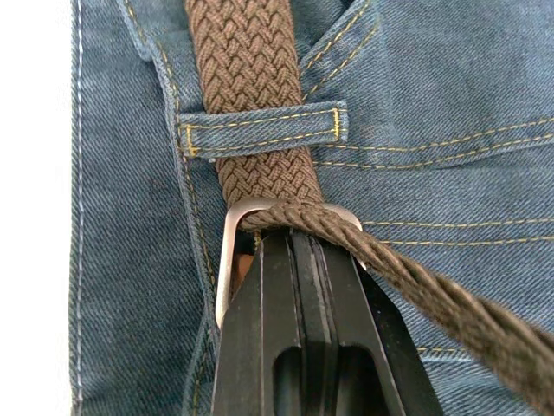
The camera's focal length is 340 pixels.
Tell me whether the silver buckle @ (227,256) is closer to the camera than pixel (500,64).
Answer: yes
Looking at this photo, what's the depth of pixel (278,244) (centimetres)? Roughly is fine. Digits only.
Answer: 7
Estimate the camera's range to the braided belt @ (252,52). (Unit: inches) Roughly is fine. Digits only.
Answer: 4
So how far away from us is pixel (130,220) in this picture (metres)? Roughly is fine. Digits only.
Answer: 0.10
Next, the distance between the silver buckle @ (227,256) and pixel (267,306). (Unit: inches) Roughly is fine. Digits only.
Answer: 1
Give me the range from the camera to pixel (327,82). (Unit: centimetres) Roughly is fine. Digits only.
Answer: 11
